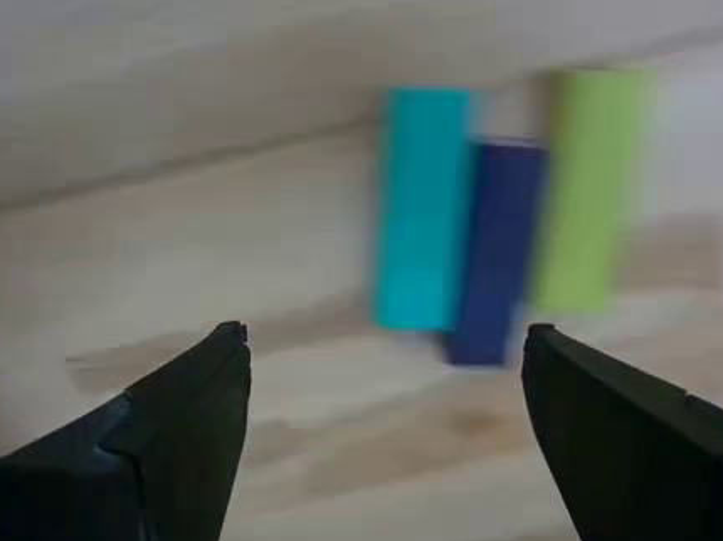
Is a rightward sweep from the image centre the one that risks meeting the dark purple block near column 490, row 251? Format: JSON
Answer: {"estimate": "yes"}
If the image were rotated by four quarter turns, would the yellow-green block near column 587, row 185 sit on the left or right? Format: JSON
Answer: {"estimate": "right"}
After the wrist spins the camera half a turn around its viewing axis, where would the yellow-green block near column 587, row 185 be relative to the cyan block near column 422, row 207: left or right? Format: JSON
Answer: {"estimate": "left"}
